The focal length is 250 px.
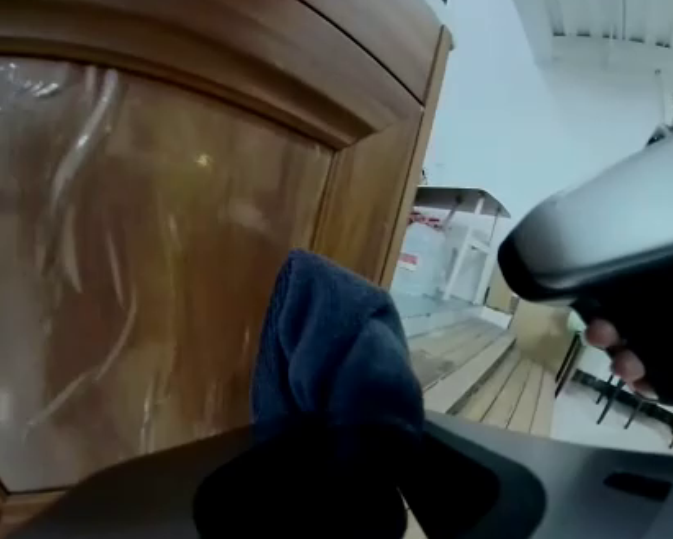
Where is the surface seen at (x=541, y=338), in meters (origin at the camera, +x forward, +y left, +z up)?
(1.452, -1.527, -0.492)

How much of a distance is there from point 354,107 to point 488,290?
7.181 ft

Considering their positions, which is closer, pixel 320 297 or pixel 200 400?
pixel 320 297

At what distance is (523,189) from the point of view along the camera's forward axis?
1726 mm

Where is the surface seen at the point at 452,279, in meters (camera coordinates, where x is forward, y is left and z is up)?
(1.696, -0.852, -0.063)

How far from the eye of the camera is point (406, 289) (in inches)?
61.98

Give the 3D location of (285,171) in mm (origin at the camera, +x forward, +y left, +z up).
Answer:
(106, 23, 44)

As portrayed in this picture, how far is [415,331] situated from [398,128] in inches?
42.35

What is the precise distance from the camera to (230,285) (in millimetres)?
104

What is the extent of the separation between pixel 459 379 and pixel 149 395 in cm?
92.4

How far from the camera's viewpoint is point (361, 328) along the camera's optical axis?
85 mm

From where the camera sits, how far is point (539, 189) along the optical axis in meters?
1.63

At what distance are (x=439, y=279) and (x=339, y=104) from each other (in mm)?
1818

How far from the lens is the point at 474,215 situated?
1.73 m

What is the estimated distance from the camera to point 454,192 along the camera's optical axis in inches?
63.88

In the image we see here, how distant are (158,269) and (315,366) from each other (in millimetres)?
69

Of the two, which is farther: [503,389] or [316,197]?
[503,389]

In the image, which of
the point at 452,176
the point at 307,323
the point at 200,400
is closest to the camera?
the point at 307,323

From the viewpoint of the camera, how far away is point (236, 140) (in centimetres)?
8.9

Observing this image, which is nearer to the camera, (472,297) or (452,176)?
(472,297)

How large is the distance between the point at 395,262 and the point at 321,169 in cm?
7.8

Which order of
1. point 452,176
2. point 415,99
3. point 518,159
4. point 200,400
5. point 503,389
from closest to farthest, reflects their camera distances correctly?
point 200,400 → point 415,99 → point 503,389 → point 518,159 → point 452,176

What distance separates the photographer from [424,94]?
0.452 ft
